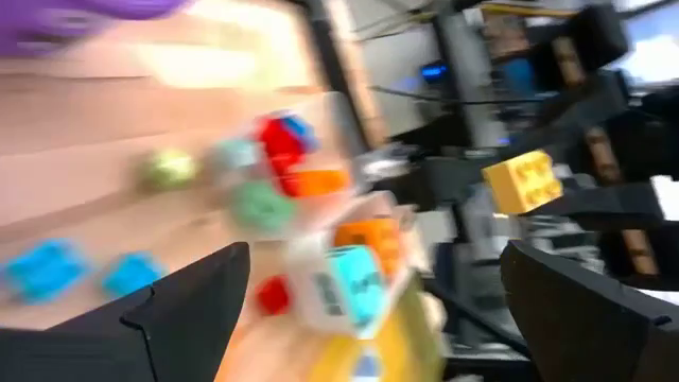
farther one between the spot at column 172, row 263 and the spot at column 254, row 310 = The spot at column 254, row 310.
the spot at column 96, row 96 observed depth = 28 centimetres.
the spot at column 29, row 180 or the spot at column 299, row 143 in front = The spot at column 29, row 180.
estimated depth of the spot at column 268, row 73 = 48 centimetres.
camera range to the spot at column 167, row 176 = 30 centimetres.
distance from the spot at column 96, row 96 to the spot at column 167, row 176 = 9 centimetres.
